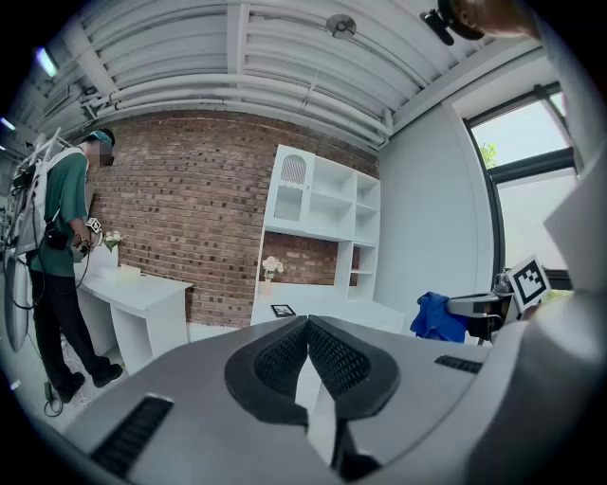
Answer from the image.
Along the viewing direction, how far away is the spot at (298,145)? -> 1358 millimeters
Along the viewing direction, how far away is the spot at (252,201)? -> 1210 millimeters
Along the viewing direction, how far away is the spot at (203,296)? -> 1049 millimeters
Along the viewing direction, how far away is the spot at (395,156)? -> 1442 millimeters
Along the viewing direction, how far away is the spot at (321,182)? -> 1310 millimeters
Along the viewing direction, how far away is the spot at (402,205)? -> 1342 millimeters
